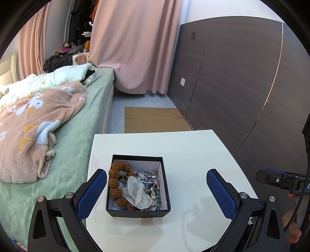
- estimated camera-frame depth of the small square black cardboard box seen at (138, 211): 15 centimeters
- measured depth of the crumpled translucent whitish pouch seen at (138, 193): 19 centimeters
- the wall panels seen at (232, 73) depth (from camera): 63 centimeters
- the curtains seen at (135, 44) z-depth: 115 centimeters
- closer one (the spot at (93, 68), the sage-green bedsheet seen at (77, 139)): the sage-green bedsheet seen at (77, 139)
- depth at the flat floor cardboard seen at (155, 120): 126 centimeters
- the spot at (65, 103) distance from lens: 43 centimeters
